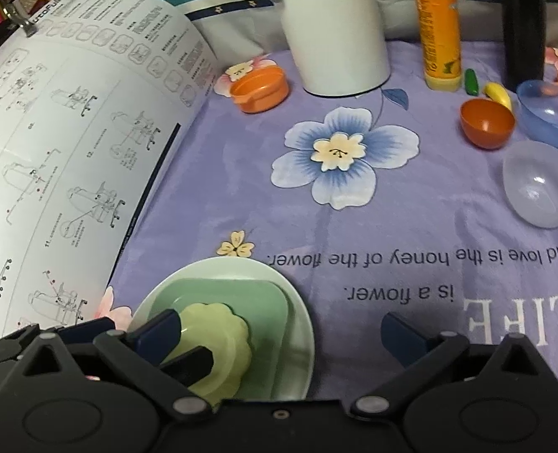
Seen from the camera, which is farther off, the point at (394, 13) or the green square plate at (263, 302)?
The point at (394, 13) sits farther back.
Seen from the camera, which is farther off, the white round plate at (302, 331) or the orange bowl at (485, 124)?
The orange bowl sits farther back.
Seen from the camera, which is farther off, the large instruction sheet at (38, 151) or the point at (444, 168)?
The large instruction sheet at (38, 151) sits farther back.
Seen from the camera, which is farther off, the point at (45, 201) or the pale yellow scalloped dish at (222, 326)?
The point at (45, 201) sits farther back.
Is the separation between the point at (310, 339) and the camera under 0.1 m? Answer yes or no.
no
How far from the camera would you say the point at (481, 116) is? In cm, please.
28.1 cm from the camera.
